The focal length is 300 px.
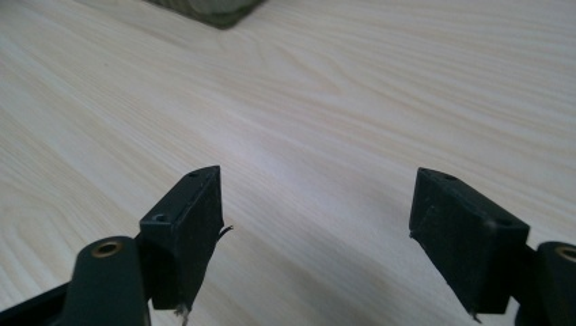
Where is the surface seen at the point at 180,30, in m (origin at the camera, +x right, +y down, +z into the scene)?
(-0.089, -0.110, 0.244)

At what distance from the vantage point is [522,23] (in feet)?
0.703

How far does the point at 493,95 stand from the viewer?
17.7 centimetres

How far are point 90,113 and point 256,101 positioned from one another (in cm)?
11.2

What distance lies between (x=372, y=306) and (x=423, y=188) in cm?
5.7

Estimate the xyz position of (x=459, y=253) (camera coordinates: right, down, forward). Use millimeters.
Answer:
(45, 24, 76)

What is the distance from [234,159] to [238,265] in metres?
0.059

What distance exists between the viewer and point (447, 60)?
0.650 feet

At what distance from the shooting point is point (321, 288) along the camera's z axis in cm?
12.4

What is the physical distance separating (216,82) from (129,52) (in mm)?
87

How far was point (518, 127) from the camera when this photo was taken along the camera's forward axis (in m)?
0.163

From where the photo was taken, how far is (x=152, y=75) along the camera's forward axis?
213mm

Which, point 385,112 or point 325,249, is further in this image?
point 385,112

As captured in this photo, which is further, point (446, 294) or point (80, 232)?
point (80, 232)

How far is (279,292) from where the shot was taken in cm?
12.4

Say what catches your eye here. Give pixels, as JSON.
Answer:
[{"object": "bin", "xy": [218, 11]}]

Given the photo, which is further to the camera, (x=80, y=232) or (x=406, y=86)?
(x=406, y=86)

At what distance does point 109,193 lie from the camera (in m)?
0.158
